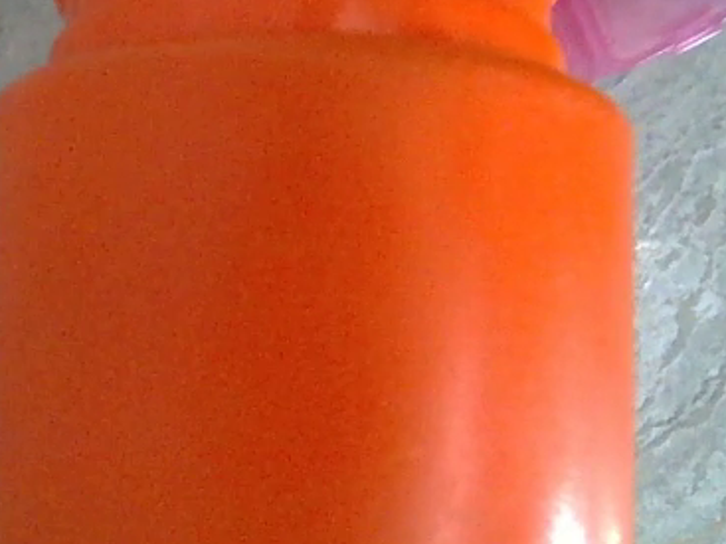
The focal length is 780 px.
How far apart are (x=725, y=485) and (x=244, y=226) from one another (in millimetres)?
122

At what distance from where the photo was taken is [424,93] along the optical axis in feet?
0.175

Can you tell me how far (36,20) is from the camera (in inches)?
4.21

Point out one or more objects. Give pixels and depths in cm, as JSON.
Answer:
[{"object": "orange bottle", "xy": [299, 368], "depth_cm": 5.0}]

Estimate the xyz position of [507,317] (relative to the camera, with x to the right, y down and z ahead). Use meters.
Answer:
(0.010, 0.003, 0.055)

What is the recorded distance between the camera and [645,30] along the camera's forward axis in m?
0.113

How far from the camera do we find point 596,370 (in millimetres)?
60

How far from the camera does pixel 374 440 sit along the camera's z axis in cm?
5.1

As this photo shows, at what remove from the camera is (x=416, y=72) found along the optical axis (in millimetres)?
54

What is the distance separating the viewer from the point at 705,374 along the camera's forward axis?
14.0 cm

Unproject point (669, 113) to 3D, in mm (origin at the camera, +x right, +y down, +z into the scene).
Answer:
(51, -26, 136)

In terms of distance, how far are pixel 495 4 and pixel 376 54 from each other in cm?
1.5

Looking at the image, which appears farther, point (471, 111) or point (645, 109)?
point (645, 109)

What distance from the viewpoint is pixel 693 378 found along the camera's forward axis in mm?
139

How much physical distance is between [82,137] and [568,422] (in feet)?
0.132

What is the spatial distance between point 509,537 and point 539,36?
0.040m

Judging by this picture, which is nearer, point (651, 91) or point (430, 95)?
point (430, 95)
